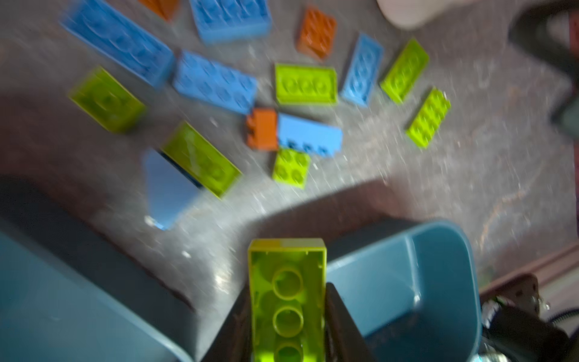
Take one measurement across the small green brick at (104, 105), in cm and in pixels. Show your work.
Real size ~ 3.1 cm
Opposite edges: (94, 118), (122, 85)
Apparent size = sqrt((122 - 94)**2 + (118 - 85)**2) = 43 px
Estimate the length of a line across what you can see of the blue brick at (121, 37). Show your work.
Real size ~ 3.1 cm
Opposite edges: (109, 57), (132, 22)
Apparent size = sqrt((132 - 109)**2 + (57 - 22)**2) = 42 px
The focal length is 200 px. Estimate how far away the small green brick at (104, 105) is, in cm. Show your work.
Depth = focal length * real size / apparent size = 200 * 3.1 / 43 = 14.4 cm
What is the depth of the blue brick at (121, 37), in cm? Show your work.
Depth = focal length * real size / apparent size = 200 * 3.1 / 42 = 14.8 cm
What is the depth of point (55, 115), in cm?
16.6
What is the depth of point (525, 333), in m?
0.24
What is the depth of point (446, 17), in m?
0.26
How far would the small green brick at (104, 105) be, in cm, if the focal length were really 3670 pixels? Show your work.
Depth = focal length * real size / apparent size = 3670 * 3.1 / 43 = 264.6 cm
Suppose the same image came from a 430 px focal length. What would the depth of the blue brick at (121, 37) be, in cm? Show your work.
Depth = focal length * real size / apparent size = 430 * 3.1 / 42 = 31.7 cm
